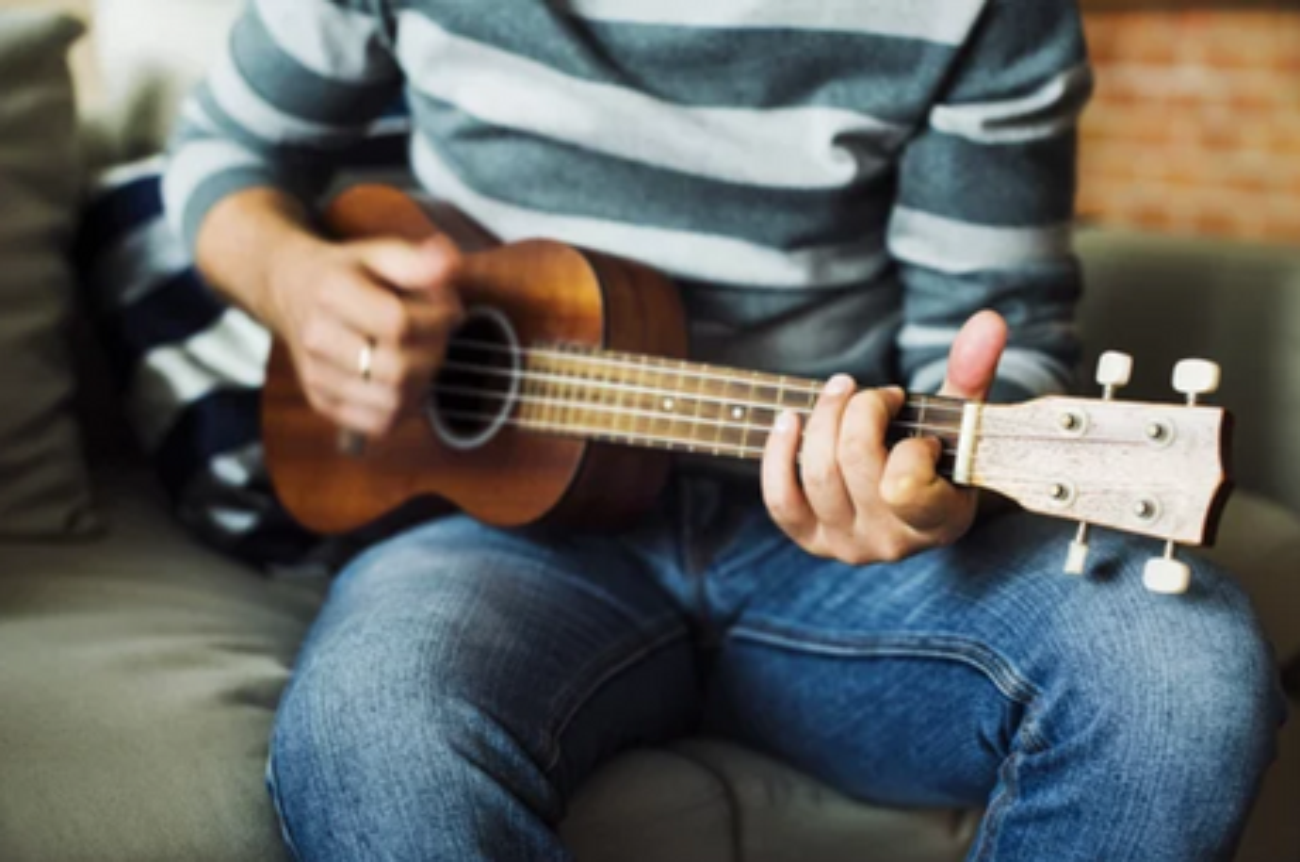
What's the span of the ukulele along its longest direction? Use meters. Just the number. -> 0.52
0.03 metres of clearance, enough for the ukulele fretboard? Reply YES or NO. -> NO
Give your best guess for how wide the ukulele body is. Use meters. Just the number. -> 0.20
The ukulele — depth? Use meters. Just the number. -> 1.31
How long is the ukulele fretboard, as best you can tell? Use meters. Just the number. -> 0.27
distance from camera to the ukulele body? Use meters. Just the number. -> 1.38
